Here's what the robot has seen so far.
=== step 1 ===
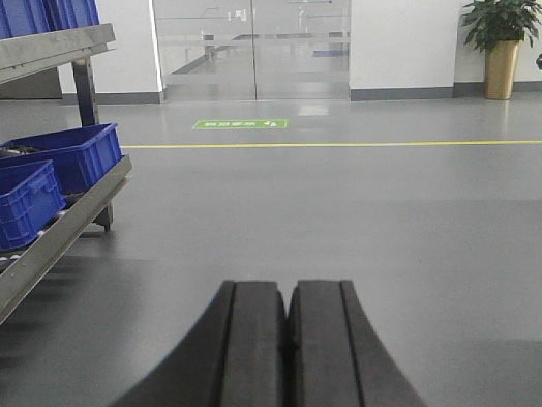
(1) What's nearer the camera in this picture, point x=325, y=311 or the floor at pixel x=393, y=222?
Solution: point x=325, y=311
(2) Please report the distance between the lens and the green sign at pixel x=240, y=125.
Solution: 4.00 m
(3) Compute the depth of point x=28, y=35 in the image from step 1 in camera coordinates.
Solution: 1.37 m
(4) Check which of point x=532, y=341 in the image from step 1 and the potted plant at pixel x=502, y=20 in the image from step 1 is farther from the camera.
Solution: the potted plant at pixel x=502, y=20 in the image from step 1
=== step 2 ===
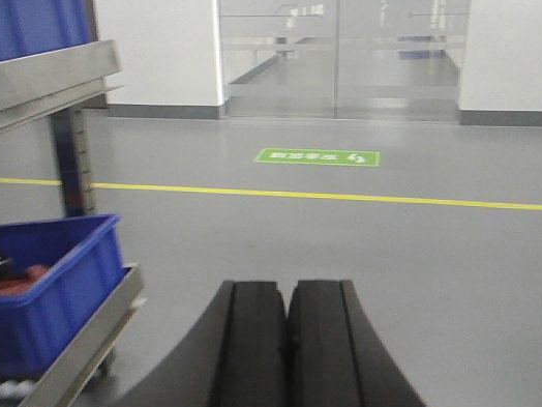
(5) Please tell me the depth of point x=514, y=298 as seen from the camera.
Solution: 1.70 m
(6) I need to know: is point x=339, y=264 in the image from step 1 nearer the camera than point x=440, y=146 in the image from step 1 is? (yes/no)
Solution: yes
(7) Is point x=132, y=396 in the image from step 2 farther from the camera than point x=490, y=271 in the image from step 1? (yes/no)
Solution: no
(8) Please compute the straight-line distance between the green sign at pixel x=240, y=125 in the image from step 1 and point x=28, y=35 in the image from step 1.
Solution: 2.67 m
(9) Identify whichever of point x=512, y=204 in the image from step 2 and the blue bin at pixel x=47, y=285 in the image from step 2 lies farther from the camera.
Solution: point x=512, y=204 in the image from step 2
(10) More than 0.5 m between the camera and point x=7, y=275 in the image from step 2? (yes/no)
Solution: yes
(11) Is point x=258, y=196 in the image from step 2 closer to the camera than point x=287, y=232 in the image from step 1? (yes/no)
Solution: no
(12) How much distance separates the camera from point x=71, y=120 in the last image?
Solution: 1.20 m
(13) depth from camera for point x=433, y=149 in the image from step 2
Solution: 3.12 m
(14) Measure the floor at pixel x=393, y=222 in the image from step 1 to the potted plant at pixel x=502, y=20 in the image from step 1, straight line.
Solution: 2.96 m
